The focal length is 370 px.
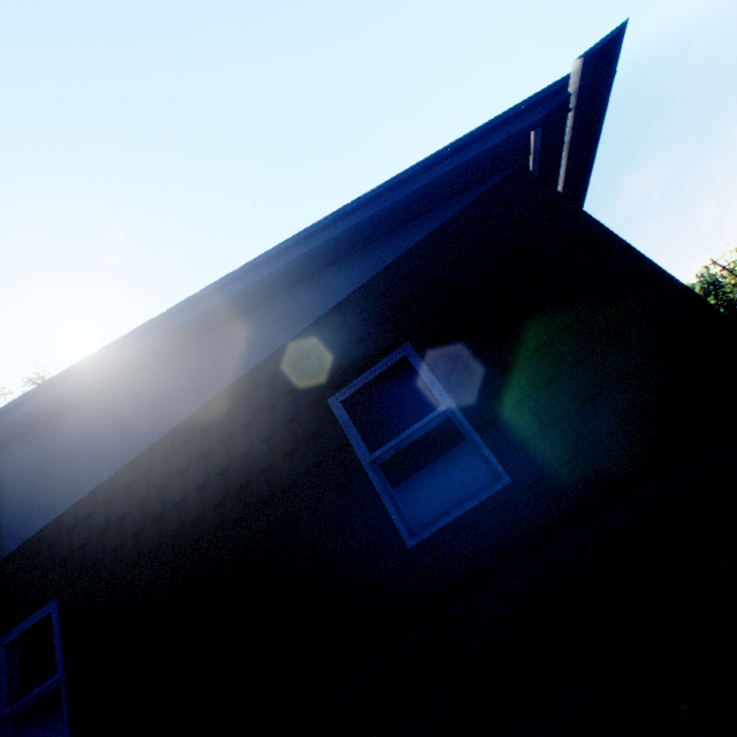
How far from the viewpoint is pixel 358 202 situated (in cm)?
375

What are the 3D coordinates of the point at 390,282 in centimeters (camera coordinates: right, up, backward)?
(25, 94, -404)

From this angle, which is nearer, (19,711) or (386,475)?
(19,711)

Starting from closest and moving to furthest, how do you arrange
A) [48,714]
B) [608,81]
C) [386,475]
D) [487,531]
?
[487,531]
[608,81]
[386,475]
[48,714]

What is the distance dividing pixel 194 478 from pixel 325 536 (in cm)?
175

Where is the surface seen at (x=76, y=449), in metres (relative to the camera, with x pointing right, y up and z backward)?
(-3.94, -1.09, -4.97)

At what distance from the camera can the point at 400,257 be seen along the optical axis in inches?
161

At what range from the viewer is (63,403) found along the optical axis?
5059mm

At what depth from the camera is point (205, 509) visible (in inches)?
156

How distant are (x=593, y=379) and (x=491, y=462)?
108cm

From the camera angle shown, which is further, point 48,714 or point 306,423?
point 48,714

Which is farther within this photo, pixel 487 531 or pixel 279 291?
pixel 279 291

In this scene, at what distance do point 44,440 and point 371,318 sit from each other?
5085mm

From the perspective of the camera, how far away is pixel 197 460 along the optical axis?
165 inches

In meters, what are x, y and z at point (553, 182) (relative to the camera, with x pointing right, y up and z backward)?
(2.14, 2.15, -4.26)

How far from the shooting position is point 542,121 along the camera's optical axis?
3.45 metres

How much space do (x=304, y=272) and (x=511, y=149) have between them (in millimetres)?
2547

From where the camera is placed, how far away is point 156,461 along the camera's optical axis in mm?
4414

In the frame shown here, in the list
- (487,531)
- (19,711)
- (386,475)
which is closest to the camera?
(487,531)

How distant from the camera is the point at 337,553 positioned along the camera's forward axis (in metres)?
3.33

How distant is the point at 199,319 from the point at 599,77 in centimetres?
468

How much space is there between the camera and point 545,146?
12.3 ft

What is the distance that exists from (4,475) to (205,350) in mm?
3714
